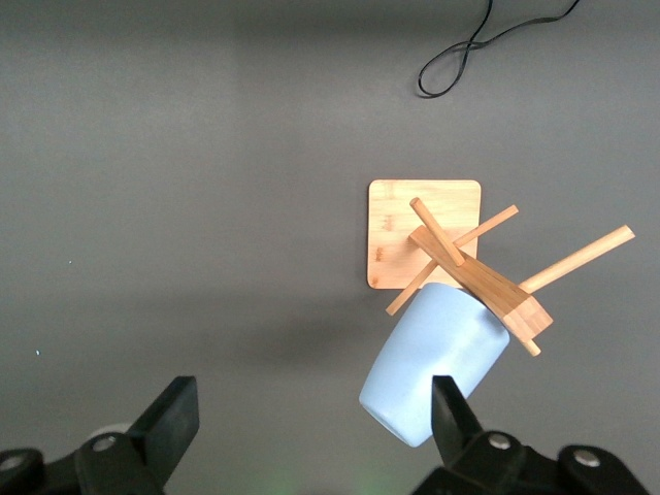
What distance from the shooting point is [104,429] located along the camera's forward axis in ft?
2.13

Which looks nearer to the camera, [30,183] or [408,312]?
[408,312]

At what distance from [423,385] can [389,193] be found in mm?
345

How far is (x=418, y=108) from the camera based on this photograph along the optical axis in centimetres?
55.3

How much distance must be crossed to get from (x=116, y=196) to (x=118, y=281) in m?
0.13

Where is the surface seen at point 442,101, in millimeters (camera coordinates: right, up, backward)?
(152, 205, -552)

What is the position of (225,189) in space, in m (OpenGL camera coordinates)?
(-0.155, 0.086, -0.574)

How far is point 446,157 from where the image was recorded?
567mm

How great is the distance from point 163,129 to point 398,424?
0.49m

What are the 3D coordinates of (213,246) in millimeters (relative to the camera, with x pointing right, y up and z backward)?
(-176, 3, -590)

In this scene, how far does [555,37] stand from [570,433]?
612 millimetres

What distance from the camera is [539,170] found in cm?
57.2

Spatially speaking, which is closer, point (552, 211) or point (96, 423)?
point (552, 211)

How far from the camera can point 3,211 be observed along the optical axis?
1.895 ft

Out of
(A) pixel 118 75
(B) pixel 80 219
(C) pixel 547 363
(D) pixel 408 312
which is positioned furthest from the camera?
(C) pixel 547 363

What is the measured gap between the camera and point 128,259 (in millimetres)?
593

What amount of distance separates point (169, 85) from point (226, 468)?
60.8 centimetres

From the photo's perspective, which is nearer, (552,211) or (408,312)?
(408,312)

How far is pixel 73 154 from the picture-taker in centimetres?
56.2

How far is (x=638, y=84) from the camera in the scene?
1.800 ft

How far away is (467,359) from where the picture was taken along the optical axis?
275 millimetres

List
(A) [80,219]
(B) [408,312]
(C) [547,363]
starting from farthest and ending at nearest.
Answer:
1. (C) [547,363]
2. (A) [80,219]
3. (B) [408,312]

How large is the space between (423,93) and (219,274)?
39.3 centimetres
